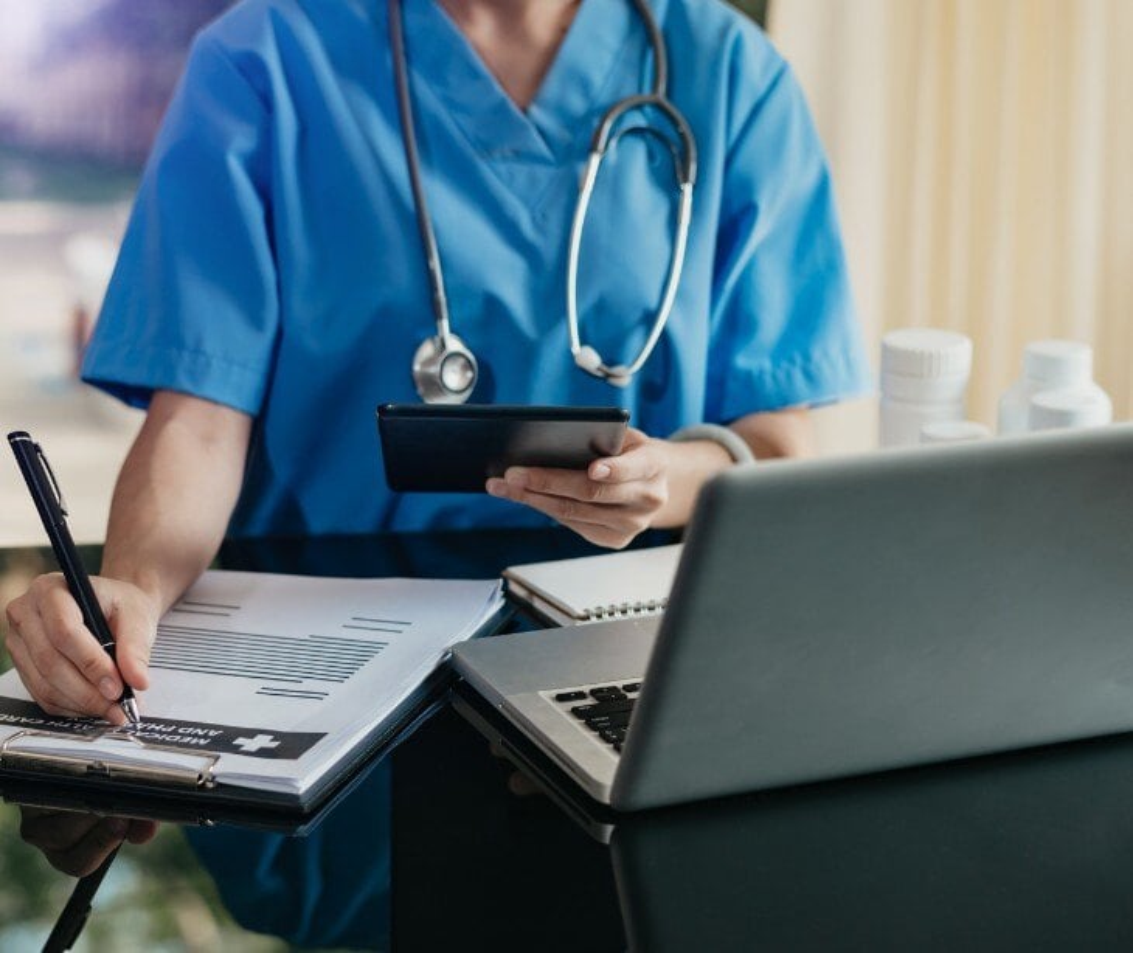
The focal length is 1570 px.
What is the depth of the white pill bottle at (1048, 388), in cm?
125.6
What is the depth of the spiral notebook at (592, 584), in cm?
98.1
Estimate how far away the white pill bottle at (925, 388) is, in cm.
135.1
